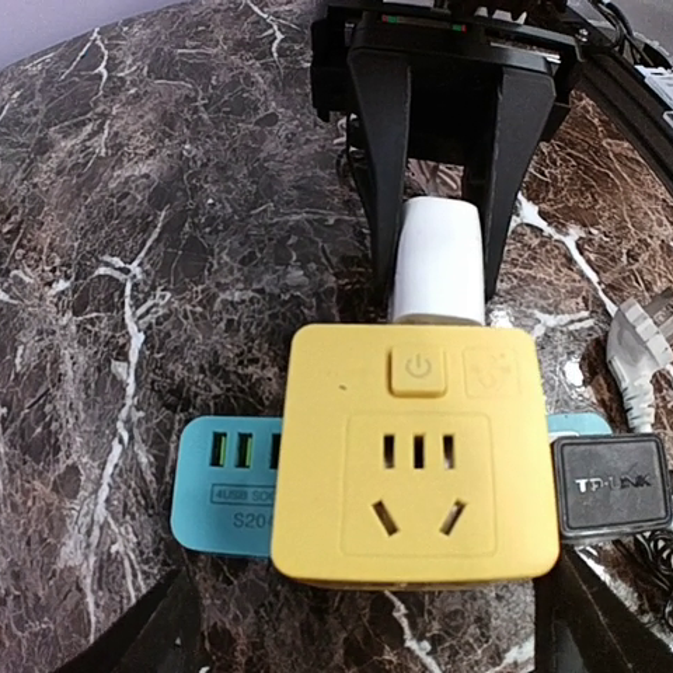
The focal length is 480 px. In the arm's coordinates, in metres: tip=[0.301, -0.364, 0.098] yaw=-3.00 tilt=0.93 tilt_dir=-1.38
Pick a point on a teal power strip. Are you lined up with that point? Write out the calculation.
Teal power strip: pixel (223, 498)
Going straight down, the gripper lands at: (346, 593)
Gap right in the image ≈ -0.044 m
Gap up in the image ≈ 0.031 m
Image right, in the arm's axes = (cos(yaw), sin(yaw)) = (cos(-3.00), sin(-3.00)) = (-0.990, -0.141)
Image up, in the arm's axes = (-sin(yaw), cos(yaw)) = (0.141, -0.990)
Move = gap right × image right + gap up × image up = -0.044 × (-0.990, -0.141) + 0.031 × (0.141, -0.990) = (0.048, -0.024) m
Target = tip + move = (0.301, -0.364) + (0.048, -0.024) = (0.349, -0.388) m
Length of the move = √(0.048² + (-0.024)²) = 0.054 m
Lined up (within 0.02 m)? 0.054 ≥ 0.02, so no
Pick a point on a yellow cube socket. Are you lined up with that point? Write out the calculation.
Yellow cube socket: pixel (417, 484)
Going straight down, the gripper lands at: (346, 593)
Gap right in the image ≈ 0.015 m
Gap up in the image ≈ 0.022 m
Image right, in the arm's axes = (cos(yaw), sin(yaw)) = (cos(-3.00), sin(-3.00)) = (-0.990, -0.141)
Image up, in the arm's axes = (-sin(yaw), cos(yaw)) = (0.141, -0.990)
Move = gap right × image right + gap up × image up = 0.015 × (-0.990, -0.141) + 0.022 × (0.141, -0.990) = (-0.012, -0.024) m
Target = tip + move = (0.301, -0.364) + (-0.012, -0.024) = (0.289, -0.388) m
Length of the move = √((-0.012)² + (-0.024)²) = 0.027 m
Lined up (within 0.02 m)? 0.027 ≥ 0.02, so no
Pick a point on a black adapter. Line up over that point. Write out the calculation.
Black adapter: pixel (613, 480)
Going straight down, the gripper lands at: (346, 593)
Gap right in the image ≈ 0.068 m
Gap up in the image ≈ 0.021 m
Image right, in the arm's axes = (cos(yaw), sin(yaw)) = (cos(-3.00), sin(-3.00)) = (-0.990, -0.141)
Image up, in the arm's axes = (-sin(yaw), cos(yaw)) = (0.141, -0.990)
Move = gap right × image right + gap up × image up = 0.068 × (-0.990, -0.141) + 0.021 × (0.141, -0.990) = (-0.064, -0.030) m
Target = tip + move = (0.301, -0.364) + (-0.064, -0.030) = (0.237, -0.394) m
Length of the move = √((-0.064)² + (-0.030)²) = 0.071 m
Lined up already (within 0.02 m)? 0.071 ≥ 0.02, so no
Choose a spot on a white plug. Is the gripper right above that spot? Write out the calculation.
White plug: pixel (641, 351)
Going straight down, the gripper lands at: (346, 593)
Gap right in the image ≈ 0.121 m
Gap up in the image ≈ 0.081 m
Image right, in the arm's axes = (cos(yaw), sin(yaw)) = (cos(-3.00), sin(-3.00)) = (-0.990, -0.141)
Image up, in the arm's axes = (-sin(yaw), cos(yaw)) = (0.141, -0.990)
Move = gap right × image right + gap up × image up = 0.121 × (-0.990, -0.141) + 0.081 × (0.141, -0.990) = (-0.108, -0.097) m
Target = tip + move = (0.301, -0.364) + (-0.108, -0.097) = (0.193, -0.461) m
Length of the move = √((-0.108)² + (-0.097)²) = 0.145 m
Lined up (within 0.02 m)? 0.145 ≥ 0.02, so no
